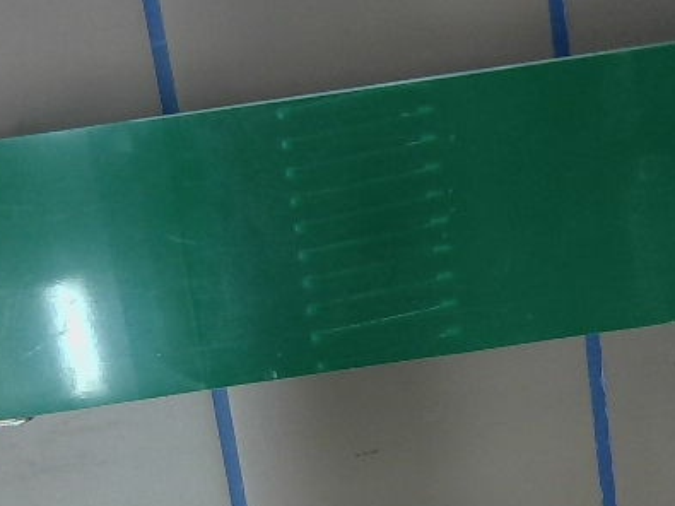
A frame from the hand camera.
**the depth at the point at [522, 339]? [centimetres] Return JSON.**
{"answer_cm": 44.4}

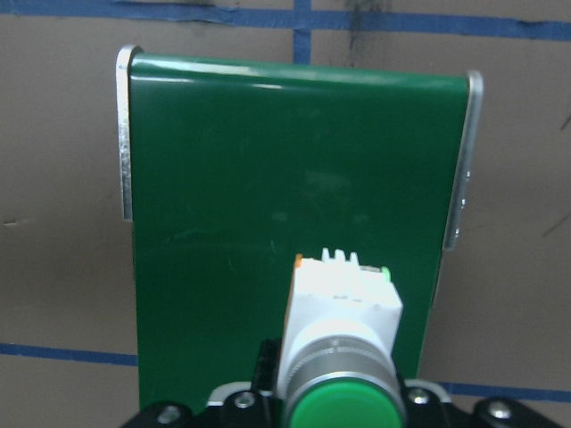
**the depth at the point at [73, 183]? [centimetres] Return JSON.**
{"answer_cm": 27.4}

